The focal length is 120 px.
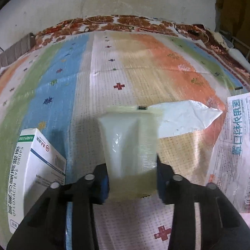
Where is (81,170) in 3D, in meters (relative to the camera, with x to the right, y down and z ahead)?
(-0.053, 0.054, 0.126)

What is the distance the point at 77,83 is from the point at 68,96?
0.117ft

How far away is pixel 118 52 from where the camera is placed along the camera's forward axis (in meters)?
0.30

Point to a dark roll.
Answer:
(14, 52)

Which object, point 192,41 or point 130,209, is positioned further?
point 192,41

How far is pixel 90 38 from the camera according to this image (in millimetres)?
394

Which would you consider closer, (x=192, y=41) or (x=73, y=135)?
(x=73, y=135)

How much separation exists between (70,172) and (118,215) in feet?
0.24

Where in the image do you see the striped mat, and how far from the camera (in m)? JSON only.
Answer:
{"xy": [70, 76], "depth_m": 0.231}

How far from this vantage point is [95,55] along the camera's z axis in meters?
0.29

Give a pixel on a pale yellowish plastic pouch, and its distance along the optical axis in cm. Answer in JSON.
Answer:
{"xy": [130, 142], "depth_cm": 9.1}

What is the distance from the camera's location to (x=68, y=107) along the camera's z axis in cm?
18.0

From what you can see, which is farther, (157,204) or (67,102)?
(67,102)

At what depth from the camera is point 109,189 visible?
8.5cm

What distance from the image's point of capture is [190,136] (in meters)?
0.15

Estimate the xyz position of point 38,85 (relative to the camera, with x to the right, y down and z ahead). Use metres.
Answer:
(-0.215, -0.096, 0.221)

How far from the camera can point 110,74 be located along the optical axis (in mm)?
230

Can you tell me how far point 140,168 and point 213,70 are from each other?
0.42 metres

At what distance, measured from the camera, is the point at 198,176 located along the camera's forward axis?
0.12m

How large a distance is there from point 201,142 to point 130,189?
130 millimetres
